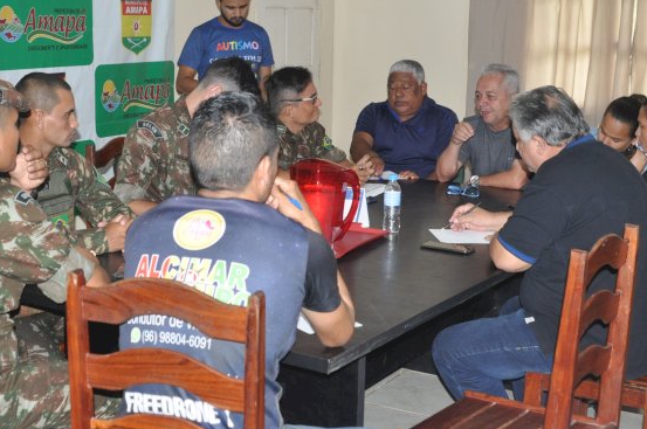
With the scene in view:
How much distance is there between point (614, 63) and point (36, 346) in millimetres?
4499

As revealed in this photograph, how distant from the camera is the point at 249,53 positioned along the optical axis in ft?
17.7

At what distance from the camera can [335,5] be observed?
22.4ft

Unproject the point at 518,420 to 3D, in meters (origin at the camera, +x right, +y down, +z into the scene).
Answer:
(0.46, 0.48, 2.33)

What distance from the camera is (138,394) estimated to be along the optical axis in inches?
67.0

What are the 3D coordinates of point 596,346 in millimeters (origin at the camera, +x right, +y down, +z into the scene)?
(584, 284, 2138)

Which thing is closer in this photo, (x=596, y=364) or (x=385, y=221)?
(x=596, y=364)

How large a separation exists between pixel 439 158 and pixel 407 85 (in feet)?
1.41

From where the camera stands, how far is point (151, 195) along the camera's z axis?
3.27 metres

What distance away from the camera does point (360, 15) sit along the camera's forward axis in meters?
6.75

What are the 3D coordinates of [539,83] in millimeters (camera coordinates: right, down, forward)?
(1368, -829, 6292)

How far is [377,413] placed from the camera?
3393mm

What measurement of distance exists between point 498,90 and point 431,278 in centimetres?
190

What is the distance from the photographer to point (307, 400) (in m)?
2.24

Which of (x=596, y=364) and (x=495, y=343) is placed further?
(x=495, y=343)

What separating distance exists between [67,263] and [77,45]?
112 inches

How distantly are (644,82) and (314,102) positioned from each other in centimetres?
296

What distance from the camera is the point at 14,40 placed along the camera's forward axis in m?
4.28

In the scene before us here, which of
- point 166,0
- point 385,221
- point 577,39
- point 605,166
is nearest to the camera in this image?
point 605,166

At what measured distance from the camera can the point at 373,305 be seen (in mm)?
2273

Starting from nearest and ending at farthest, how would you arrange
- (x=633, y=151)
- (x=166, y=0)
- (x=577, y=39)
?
1. (x=633, y=151)
2. (x=166, y=0)
3. (x=577, y=39)

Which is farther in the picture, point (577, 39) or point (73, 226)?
point (577, 39)

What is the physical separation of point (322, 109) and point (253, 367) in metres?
5.24
